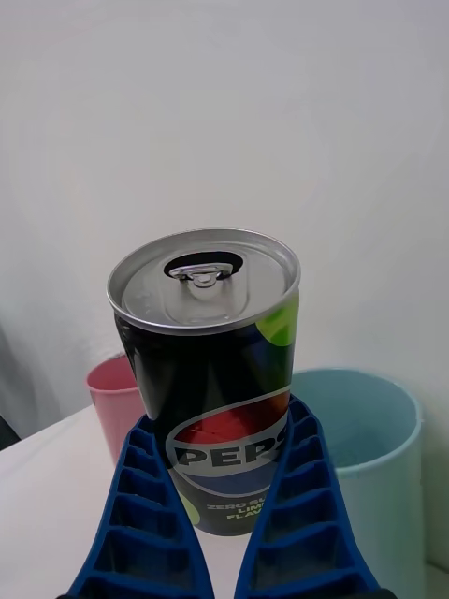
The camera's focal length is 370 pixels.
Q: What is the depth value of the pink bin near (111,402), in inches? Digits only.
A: 18.4
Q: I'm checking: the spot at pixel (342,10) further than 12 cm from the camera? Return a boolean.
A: true
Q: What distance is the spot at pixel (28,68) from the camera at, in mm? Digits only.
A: 721
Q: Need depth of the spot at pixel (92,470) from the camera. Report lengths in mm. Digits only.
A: 684
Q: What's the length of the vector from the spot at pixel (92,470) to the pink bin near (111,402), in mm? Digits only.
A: 303
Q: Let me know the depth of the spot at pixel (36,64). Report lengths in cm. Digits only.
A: 69.2
